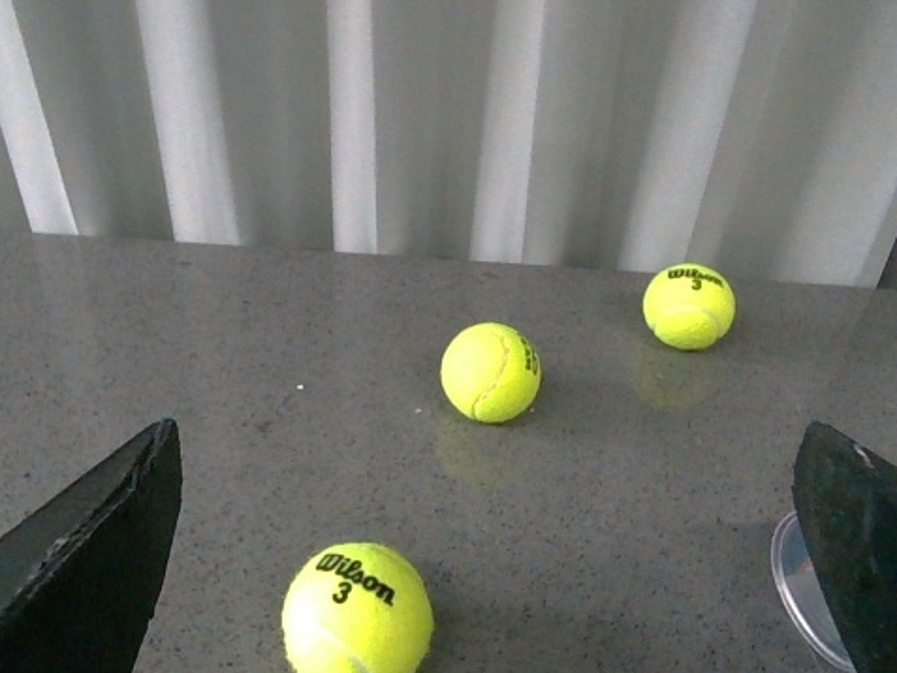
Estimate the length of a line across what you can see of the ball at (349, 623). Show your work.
Physical size ≈ 6.7 cm
Opposite edges: (283, 623), (433, 623)
Size in the image = 433 - 283 = 150 px
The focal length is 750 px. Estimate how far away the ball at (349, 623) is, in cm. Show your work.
Distance from the camera = focal length * physical size / size in the image = 750 * 6.7 / 150 = 33.5 cm
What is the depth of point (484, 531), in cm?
43.1
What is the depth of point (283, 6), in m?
0.613
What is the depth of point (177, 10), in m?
0.593
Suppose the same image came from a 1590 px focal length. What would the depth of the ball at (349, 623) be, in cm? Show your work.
Distance from the camera = focal length * physical size / size in the image = 1590 * 6.7 / 150 = 71.0 cm
